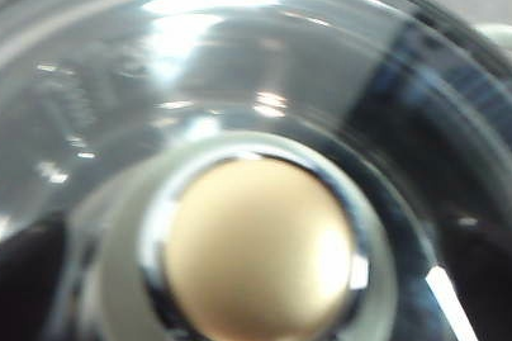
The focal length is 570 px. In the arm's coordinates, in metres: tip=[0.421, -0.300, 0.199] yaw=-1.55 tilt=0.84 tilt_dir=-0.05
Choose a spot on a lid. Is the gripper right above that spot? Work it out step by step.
Lid: pixel (184, 71)
Where the gripper would land: (253, 226)
Gap right in the picture ≈ -0.021 m
Gap up in the picture ≈ 0.073 m
Picture right, in the arm's axes = (cos(yaw), sin(yaw)) = (cos(-1.55), sin(-1.55)) = (0.021, -1.000)
Picture up, in the arm's axes = (-sin(yaw), cos(yaw)) = (1.000, 0.021)
Move = gap right × picture right + gap up × picture up = -0.021 × (0.021, -1.000) + 0.073 × (1.000, 0.021) = (0.073, 0.023) m
New position = tip + move = (0.421, -0.300) + (0.073, 0.023) = (0.494, -0.277) m
Distance to move = √(0.073² + 0.023²) = 0.077 m
Lined up (within 0.02 m)? 0.077 ≥ 0.02, so no
